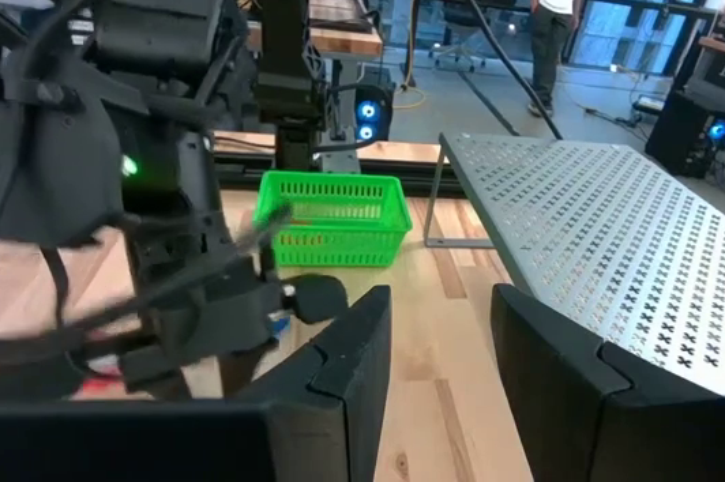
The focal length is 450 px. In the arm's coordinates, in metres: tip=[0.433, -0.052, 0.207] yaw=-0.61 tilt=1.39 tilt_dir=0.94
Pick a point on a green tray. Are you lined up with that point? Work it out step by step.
Green tray: pixel (357, 241)
Spot straight below the gripper: below the image
Gap right in the image ≈ -0.045 m
Gap up in the image ≈ 0.293 m
Image right, in the arm's axes = (cos(yaw), sin(yaw)) = (cos(-0.61), sin(-0.61)) = (0.820, -0.573)
Image up, in the arm's axes = (-sin(yaw), cos(yaw)) = (0.573, 0.820)
Move = gap right × image right + gap up × image up = -0.045 × (0.820, -0.573) + 0.293 × (0.573, 0.820) = (0.131, 0.266) m
Goal = tip + move = (0.433, -0.052) + (0.131, 0.266) = (0.564, 0.214) m
Distance to move = √(0.131² + 0.266²) = 0.297 m
Lined up (within 0.02 m)? 0.297 ≥ 0.02, so no
